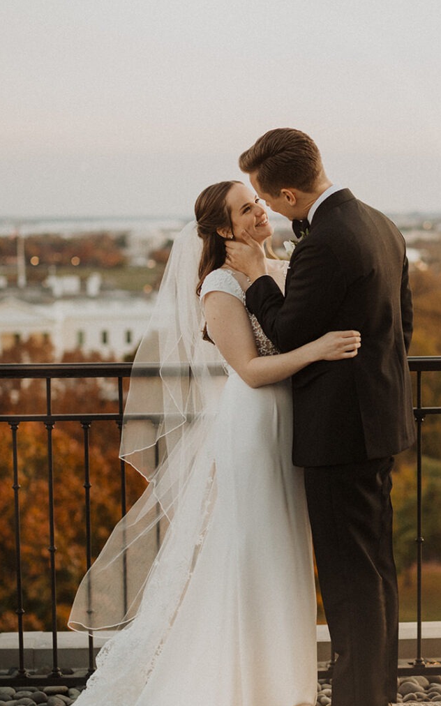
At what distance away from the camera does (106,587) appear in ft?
10.8

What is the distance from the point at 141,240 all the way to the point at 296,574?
42.7m

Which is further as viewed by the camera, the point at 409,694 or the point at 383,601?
the point at 409,694

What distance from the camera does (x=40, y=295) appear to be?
47074 millimetres

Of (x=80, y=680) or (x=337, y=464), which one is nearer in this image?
(x=337, y=464)

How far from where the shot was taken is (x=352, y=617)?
2.80 meters

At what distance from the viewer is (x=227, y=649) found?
2.86 metres

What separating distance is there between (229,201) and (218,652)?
1.42 meters

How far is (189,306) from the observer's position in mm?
3103

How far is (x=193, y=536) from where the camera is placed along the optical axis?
3.00 m

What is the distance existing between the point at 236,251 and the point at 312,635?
4.07 feet

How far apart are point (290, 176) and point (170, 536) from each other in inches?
49.6

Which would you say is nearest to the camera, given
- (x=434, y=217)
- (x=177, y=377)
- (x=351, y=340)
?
(x=351, y=340)

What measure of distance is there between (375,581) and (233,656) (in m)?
0.49

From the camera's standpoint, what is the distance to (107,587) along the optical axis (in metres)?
3.30

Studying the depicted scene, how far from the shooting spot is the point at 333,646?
2861 mm

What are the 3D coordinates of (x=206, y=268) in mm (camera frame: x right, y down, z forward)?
(-47, -280, 2985)

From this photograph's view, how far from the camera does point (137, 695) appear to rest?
3010 mm

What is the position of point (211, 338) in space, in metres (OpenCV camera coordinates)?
(-0.03, -0.05, 2.91)

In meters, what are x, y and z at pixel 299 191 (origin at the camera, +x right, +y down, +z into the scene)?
(0.24, -0.49, 2.73)

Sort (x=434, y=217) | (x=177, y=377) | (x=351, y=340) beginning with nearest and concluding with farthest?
(x=351, y=340) → (x=177, y=377) → (x=434, y=217)

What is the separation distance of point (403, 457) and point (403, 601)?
24.8 feet
